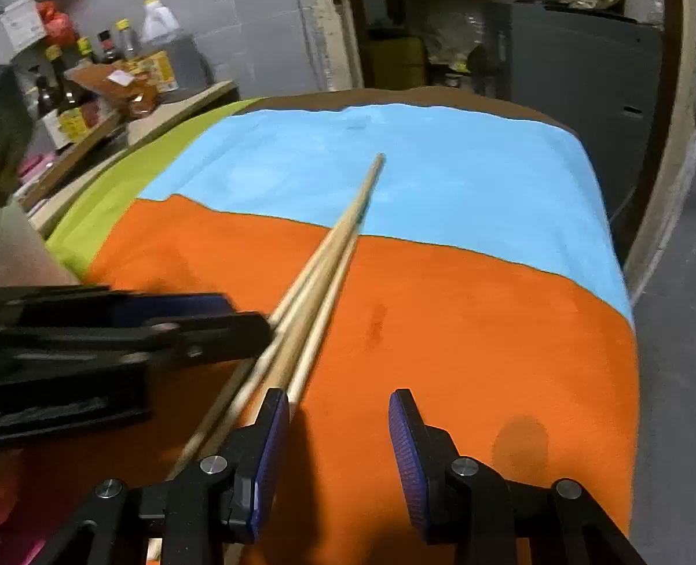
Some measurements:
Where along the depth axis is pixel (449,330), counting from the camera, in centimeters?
That's 14 cm.
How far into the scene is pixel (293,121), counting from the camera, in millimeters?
Close to 300 mm.
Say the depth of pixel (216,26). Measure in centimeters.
About 55 cm from the camera.
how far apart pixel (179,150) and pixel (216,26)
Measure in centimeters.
The distance is about 47 cm.
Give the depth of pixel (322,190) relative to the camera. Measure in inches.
About 9 in from the camera.
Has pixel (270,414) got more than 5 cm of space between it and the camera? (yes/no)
yes
